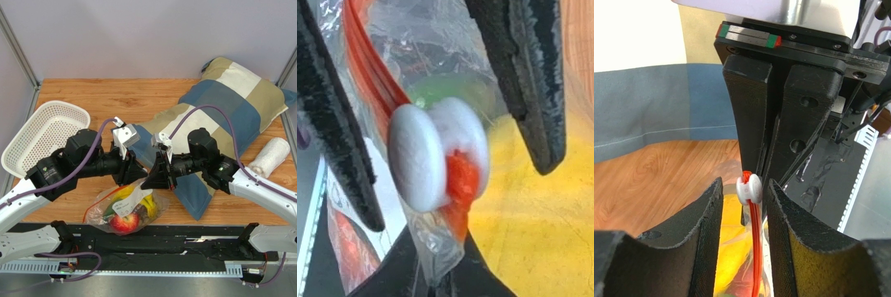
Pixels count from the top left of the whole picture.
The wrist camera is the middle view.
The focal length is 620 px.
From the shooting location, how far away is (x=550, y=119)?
3.64 inches

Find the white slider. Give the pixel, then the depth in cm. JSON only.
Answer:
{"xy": [435, 154], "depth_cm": 8.8}

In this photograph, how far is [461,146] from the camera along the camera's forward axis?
89 mm

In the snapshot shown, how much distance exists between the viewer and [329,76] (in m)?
0.08

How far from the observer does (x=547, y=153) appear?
9.6cm

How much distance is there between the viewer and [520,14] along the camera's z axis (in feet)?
0.28

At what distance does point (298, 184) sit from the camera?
0.48 m

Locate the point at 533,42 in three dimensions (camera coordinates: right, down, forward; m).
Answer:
(0.012, -0.014, 0.085)

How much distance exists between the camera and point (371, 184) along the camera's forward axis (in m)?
0.09

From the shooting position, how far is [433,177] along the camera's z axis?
0.09 m
